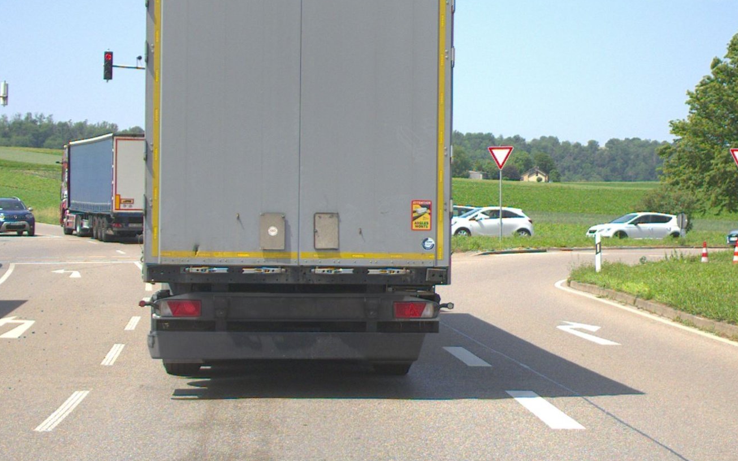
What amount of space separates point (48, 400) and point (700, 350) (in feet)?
32.1

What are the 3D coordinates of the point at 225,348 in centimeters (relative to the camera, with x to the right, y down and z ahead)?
(-116, 94, 1571)

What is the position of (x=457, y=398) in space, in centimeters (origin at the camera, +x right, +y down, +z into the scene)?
(75, 141, 1632)

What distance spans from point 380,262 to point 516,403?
163 centimetres

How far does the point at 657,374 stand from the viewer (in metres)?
19.6

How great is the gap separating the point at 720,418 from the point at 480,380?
3.72m

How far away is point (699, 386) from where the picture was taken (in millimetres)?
17911

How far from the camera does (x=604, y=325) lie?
91.1ft

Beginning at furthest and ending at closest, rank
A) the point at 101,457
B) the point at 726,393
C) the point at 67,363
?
1. the point at 67,363
2. the point at 726,393
3. the point at 101,457

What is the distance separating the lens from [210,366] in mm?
18295

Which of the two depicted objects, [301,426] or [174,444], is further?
[301,426]

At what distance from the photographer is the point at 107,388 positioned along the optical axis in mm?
16913

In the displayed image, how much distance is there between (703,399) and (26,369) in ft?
21.5

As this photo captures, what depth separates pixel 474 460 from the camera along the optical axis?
12.5 meters

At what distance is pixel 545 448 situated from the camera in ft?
42.3

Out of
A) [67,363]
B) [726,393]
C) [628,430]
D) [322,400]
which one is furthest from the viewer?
[67,363]

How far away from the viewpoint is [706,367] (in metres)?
20.2

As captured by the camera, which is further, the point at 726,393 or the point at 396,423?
the point at 726,393

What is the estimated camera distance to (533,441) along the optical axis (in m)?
13.4

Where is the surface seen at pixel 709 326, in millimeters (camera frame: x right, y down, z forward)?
(4865, 1364, 27578)

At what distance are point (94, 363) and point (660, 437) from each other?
295 inches

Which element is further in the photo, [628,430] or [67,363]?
[67,363]

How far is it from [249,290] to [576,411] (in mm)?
4154
